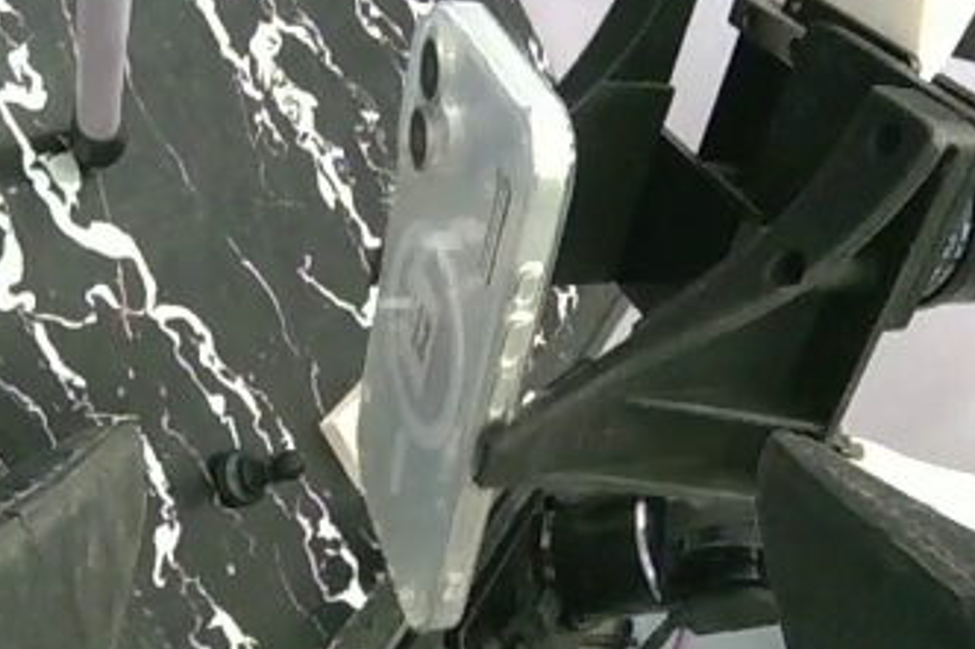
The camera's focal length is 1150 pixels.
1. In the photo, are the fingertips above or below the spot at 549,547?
Above.
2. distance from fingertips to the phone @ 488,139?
About 3.8 inches.
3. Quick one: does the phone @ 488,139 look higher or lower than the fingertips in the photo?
Higher.
